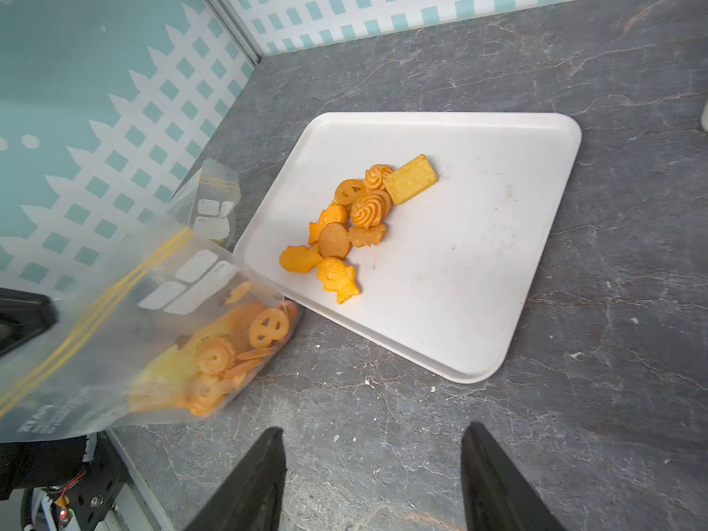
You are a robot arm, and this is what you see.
(1) If the robot picked up the yellow zip strip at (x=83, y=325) and set it down at the tray at (x=449, y=270), would the object move farther from the camera or closer to the camera? Format: JSON
Solution: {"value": "farther"}
(2) Across the image, toward the yellow zip strip, which way does the tray at (x=449, y=270) need to go? Left or right? Format: JSON
Solution: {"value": "left"}
